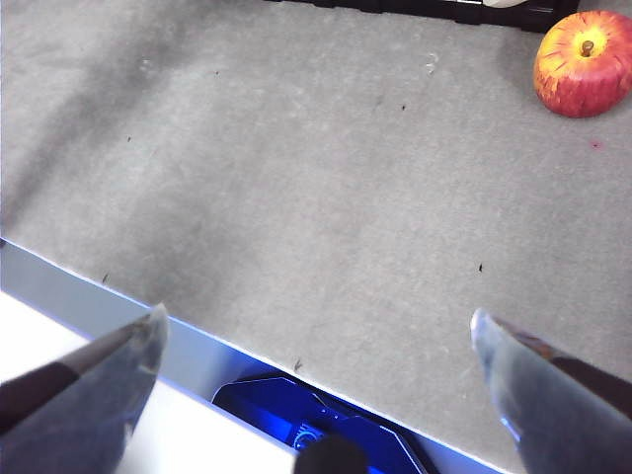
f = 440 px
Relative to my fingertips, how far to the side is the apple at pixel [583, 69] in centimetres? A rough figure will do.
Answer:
Right: 19 cm
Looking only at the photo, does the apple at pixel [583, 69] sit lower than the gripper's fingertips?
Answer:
No
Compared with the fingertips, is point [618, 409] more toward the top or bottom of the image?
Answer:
Bottom
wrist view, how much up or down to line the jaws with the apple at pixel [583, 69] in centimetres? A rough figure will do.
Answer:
Up: 7 cm
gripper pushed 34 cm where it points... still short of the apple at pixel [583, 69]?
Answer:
No
